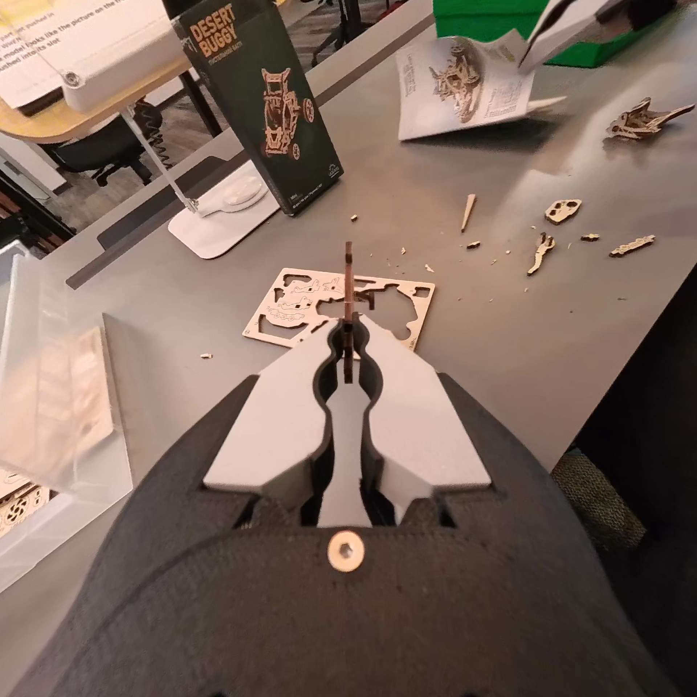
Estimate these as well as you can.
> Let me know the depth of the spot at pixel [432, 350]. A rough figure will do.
Approximately 23 centimetres
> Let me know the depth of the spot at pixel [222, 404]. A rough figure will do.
Approximately 8 centimetres
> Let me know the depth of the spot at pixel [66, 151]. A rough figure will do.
Approximately 148 centimetres
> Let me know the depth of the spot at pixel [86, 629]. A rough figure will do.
Approximately 4 centimetres
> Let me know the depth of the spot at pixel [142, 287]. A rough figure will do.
Approximately 38 centimetres
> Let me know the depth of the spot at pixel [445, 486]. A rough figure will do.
Approximately 6 centimetres
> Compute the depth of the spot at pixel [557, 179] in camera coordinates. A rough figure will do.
Approximately 28 centimetres
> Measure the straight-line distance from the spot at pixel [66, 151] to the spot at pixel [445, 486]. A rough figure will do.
Approximately 227 centimetres
